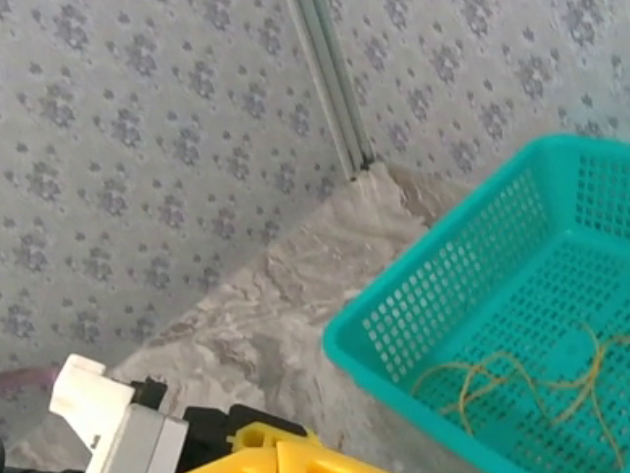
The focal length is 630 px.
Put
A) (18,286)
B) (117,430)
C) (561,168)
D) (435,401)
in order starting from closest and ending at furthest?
(117,430) < (435,401) < (561,168) < (18,286)

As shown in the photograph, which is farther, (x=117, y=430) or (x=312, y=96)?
(x=312, y=96)

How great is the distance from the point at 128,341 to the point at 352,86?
0.474 meters

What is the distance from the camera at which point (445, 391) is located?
591mm

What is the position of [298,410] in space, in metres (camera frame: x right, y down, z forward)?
(-0.018, 0.174, 0.628)

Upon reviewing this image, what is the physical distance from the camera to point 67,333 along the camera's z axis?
0.774 meters

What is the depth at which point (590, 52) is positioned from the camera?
0.596 metres

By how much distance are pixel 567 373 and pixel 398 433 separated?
0.158 m

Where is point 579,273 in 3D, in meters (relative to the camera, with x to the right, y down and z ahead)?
(0.264, 0.037, 0.653)

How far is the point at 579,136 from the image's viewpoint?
2.129 feet

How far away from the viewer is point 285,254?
0.831m

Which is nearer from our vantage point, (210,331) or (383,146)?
(210,331)

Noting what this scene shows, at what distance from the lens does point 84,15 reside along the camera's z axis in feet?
2.201

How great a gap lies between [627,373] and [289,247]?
425 millimetres

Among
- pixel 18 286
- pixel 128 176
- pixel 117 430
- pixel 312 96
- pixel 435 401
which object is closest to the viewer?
pixel 117 430

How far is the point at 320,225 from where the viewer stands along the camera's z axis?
0.858 metres

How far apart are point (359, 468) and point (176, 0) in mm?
739

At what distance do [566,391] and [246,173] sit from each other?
0.498 metres

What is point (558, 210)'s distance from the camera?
69.2 cm

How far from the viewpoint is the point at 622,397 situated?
1.755 feet

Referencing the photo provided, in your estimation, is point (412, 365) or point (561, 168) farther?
point (561, 168)

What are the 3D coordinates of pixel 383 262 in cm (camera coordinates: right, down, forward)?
(8.0, 3.1, 76.1)

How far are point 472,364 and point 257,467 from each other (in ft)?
1.817
